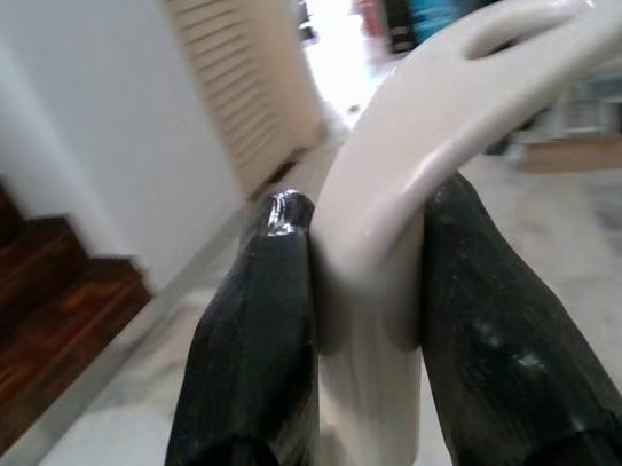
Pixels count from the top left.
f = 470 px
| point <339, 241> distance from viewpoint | 68 mm. |
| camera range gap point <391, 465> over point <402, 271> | 34 mm. |
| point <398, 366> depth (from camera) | 85 mm. |
